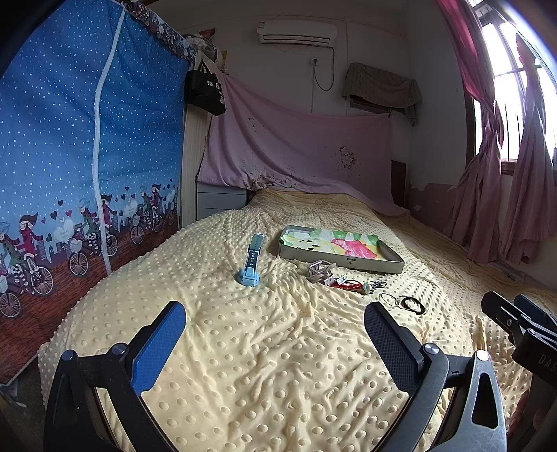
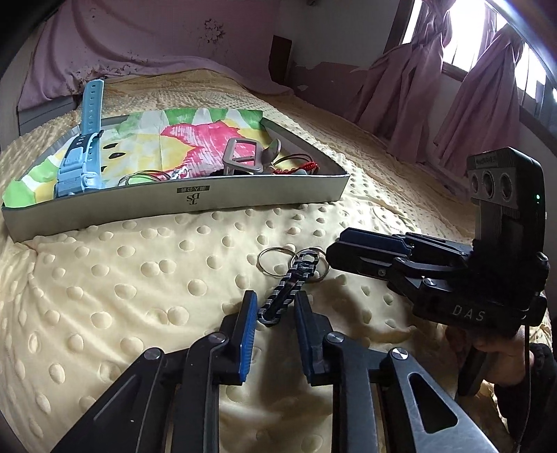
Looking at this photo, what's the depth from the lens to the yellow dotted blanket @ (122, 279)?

9.3 cm

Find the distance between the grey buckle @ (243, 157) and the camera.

18.3 cm

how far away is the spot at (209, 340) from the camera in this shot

7.3 cm

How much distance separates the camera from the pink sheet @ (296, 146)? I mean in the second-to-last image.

177.3 cm

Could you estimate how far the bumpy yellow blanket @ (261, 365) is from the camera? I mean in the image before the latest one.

23.3 cm

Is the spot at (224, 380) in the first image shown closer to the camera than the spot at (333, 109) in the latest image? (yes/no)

yes

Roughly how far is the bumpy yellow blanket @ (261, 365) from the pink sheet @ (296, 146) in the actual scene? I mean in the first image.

185.2 cm

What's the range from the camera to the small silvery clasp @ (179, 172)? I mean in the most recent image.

19.2 cm

